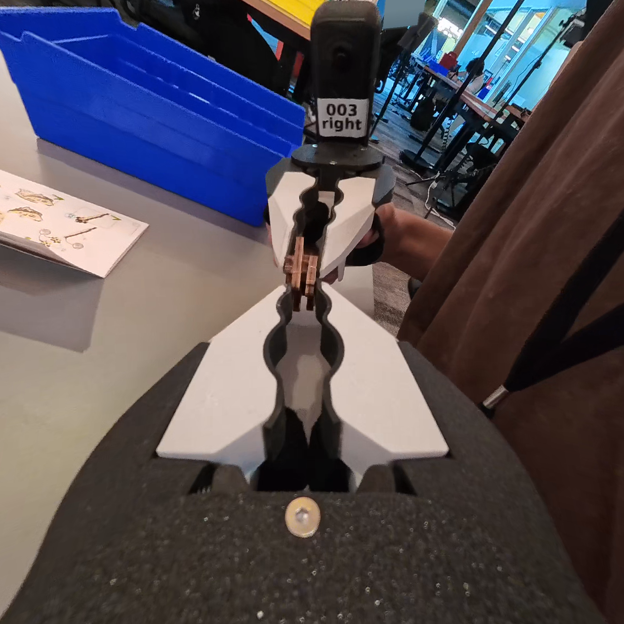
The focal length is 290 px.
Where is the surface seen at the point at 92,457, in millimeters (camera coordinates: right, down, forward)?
(-48, 32, 61)

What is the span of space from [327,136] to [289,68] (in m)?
1.515

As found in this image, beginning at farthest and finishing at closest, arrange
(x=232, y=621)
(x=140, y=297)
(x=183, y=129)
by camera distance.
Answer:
(x=183, y=129) → (x=140, y=297) → (x=232, y=621)

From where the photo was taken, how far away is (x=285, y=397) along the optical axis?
24.8cm

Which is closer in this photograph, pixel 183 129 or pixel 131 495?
pixel 131 495

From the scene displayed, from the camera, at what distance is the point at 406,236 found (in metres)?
0.336

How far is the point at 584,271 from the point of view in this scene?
18.4 cm

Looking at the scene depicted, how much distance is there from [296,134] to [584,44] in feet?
1.145

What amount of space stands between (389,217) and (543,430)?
0.754 ft

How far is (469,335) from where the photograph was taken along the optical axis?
257 mm

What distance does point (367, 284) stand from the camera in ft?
1.326

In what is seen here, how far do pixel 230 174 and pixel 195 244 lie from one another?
0.296 feet

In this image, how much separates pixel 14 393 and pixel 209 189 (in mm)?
271

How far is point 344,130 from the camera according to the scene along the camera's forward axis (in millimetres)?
238

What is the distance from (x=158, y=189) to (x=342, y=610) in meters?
0.414

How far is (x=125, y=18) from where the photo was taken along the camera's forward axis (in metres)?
2.539

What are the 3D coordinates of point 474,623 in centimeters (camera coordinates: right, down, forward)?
(2.2, 4.2, 3.9)

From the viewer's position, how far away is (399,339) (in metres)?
0.361

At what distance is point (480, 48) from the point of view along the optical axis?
476.6cm

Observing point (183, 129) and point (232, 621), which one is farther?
point (183, 129)

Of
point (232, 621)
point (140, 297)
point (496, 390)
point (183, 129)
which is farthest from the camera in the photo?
point (183, 129)

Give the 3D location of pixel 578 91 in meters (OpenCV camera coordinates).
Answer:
(0.197, -0.163, 0.219)

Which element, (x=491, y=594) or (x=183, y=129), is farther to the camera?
(x=183, y=129)
